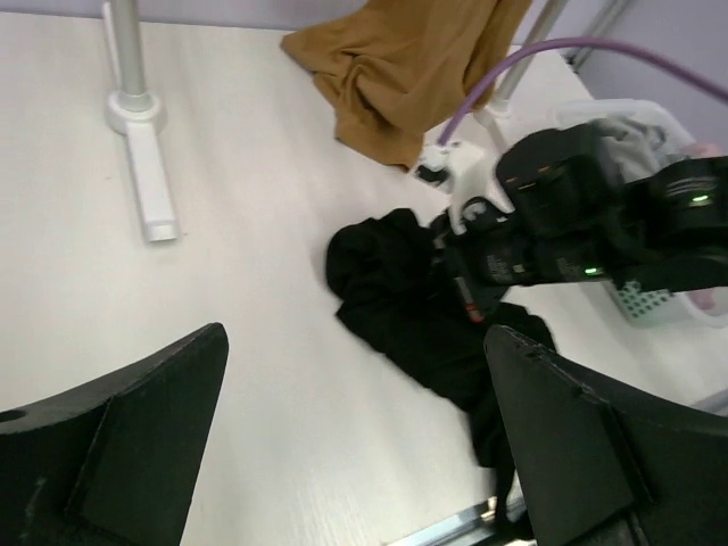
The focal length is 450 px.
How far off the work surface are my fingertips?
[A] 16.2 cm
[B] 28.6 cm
B
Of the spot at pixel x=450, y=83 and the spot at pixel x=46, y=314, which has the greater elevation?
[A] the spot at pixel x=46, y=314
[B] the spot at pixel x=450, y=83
B
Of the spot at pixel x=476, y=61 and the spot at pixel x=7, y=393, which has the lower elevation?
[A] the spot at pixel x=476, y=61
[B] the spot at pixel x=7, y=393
B
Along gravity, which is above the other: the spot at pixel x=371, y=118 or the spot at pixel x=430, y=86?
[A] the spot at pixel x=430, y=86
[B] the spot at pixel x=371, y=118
A
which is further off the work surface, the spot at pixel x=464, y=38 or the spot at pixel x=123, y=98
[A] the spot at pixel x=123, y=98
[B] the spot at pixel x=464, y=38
B
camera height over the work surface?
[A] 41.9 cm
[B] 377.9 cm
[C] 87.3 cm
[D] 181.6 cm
A
